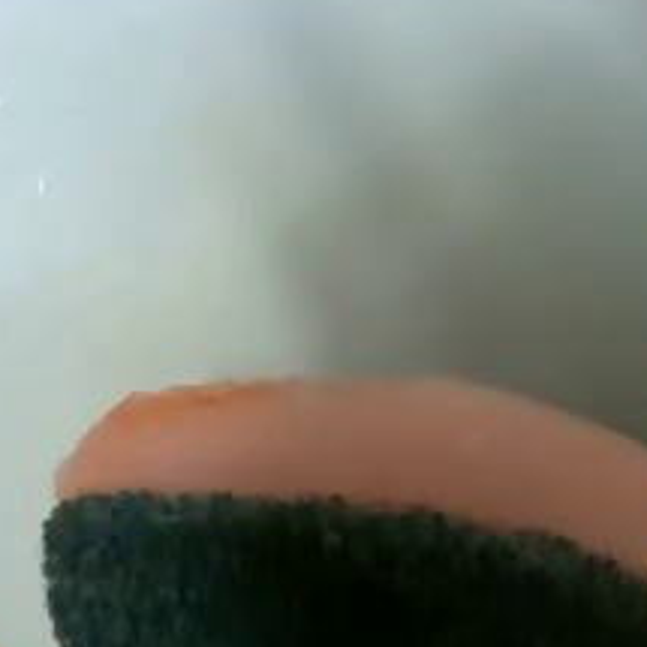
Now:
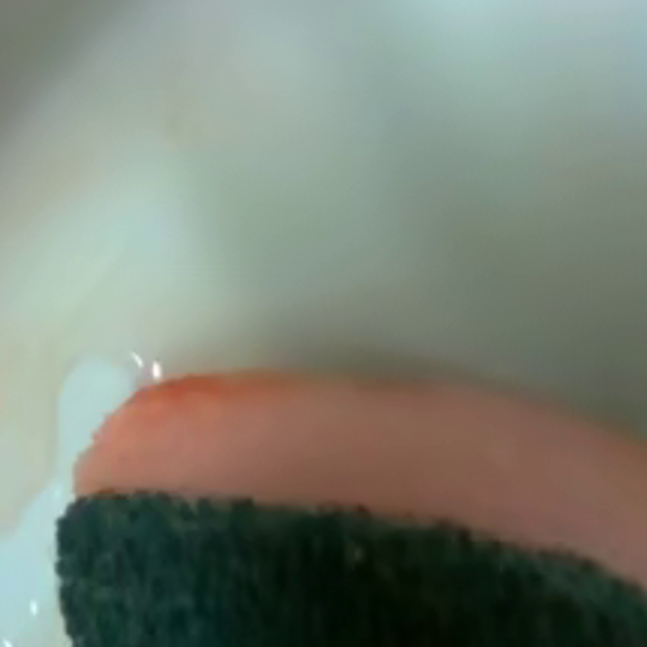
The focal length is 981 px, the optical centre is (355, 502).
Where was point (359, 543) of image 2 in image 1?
moved
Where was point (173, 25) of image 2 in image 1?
[182, 134]
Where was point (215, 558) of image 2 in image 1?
moved
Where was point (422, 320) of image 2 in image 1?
[372, 321]
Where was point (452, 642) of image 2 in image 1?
moved
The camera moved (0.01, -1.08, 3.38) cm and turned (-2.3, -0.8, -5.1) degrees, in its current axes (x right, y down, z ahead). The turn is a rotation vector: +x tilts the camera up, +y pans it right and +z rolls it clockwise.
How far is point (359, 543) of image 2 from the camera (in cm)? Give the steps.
In image 1: it moved, so can't triangulate
Depth by eye ≈ 6.9 cm
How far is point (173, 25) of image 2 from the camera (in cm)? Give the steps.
In image 1: (182, 134)
Lens distortion: small
With the camera's turn undone = (182, 134) rotated by (2.3, 0.8, 5.1) degrees = (229, 76)
Disparity in x = 229 - 173 = 56 px
Pixels from centre = 229 - 355 = -126 px
Depth = (focal length * move right - pixels from centre * move ahead) / disparity = (981 * 0.01 - (-126) * 3.38) / 56 = (9.81 - (-425.88)) / 56 = 435.69 / 56 = 7.8 cm
